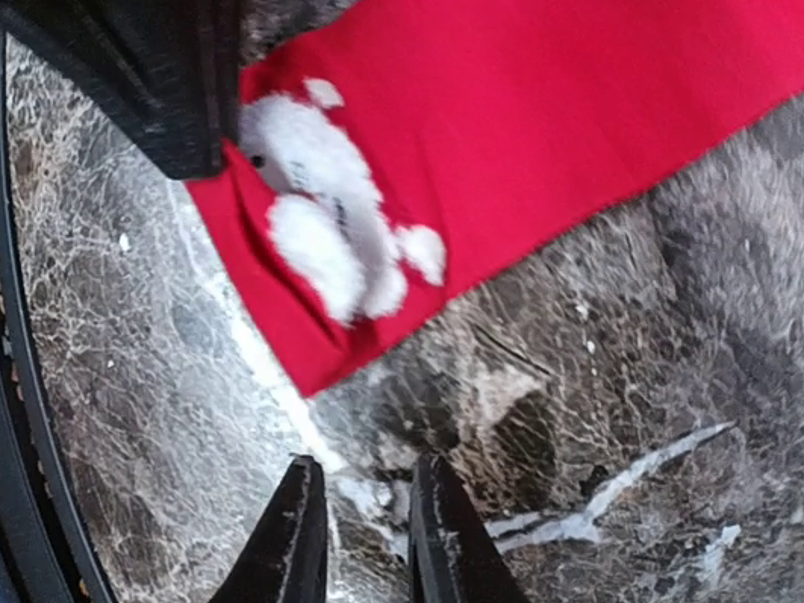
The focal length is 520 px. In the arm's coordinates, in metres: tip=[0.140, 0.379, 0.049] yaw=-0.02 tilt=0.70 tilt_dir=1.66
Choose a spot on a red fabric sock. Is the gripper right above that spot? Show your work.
Red fabric sock: pixel (530, 84)
Where the gripper would land: (386, 433)
Error right in the picture ≈ 0.037 m
Error up in the picture ≈ 0.084 m
Picture right, in the arm's axes = (cos(yaw), sin(yaw)) = (cos(-0.02), sin(-0.02)) = (1.000, -0.020)
Picture up, in the arm's axes = (-sin(yaw), cos(yaw)) = (0.020, 1.000)
Move = error right × picture right + error up × picture up = 0.037 × (1.000, -0.020) + 0.084 × (0.020, 1.000) = (0.039, 0.083) m
New position = tip + move = (0.140, 0.379) + (0.039, 0.083) = (0.179, 0.462) m
Length of the move = √(0.039² + 0.083²) = 0.092 m
Lined up (within 0.02 m)? 0.092 ≥ 0.02, so no
